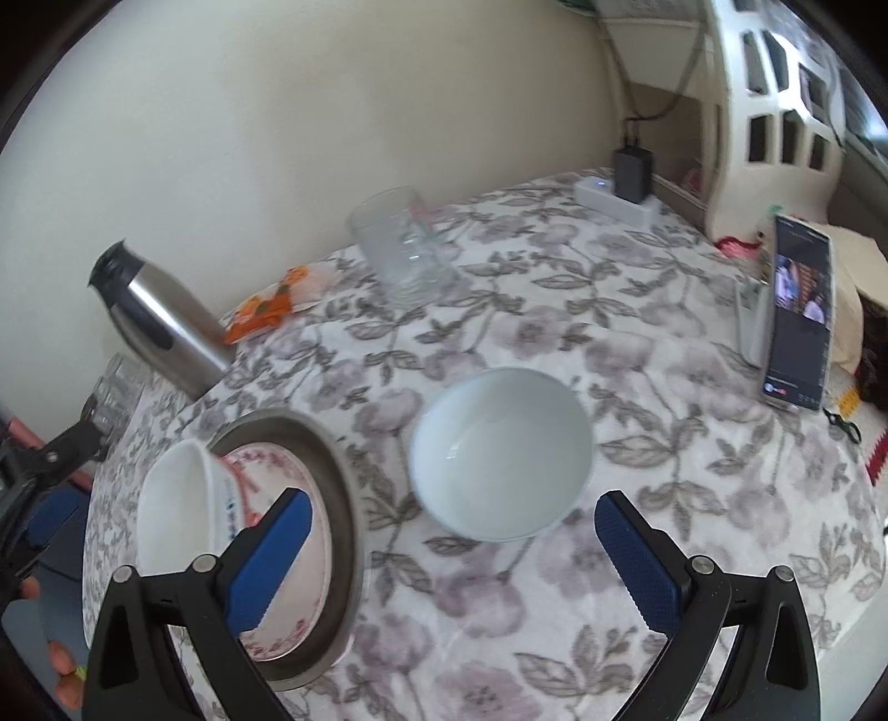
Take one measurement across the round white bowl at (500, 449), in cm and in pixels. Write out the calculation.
Real size ≈ 11.4 cm
Opposite edges: (415, 493), (587, 419)
Size in pixels = sqrt((587 - 415)^2 + (493 - 419)^2) = 187 px
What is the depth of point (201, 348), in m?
0.39
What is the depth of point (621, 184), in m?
0.32
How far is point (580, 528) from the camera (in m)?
0.21
